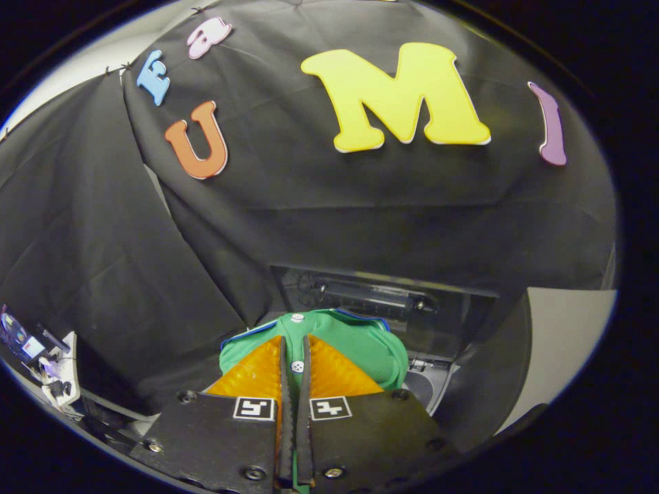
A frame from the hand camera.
the washing machine at column 436, row 384 camera distance (centimetres) ... 29.4
the spot at column 226, row 281 camera distance (centimetres) ... 109.2
the green shirt at column 364, row 342 camera distance (centimetres) ... 14.7
the spot at column 372, row 302 camera distance (centimetres) ... 32.5
the spot at column 145, row 193 camera distance (centimetres) ... 72.5
the spot at column 141, row 264 camera distance (centimetres) ... 76.8
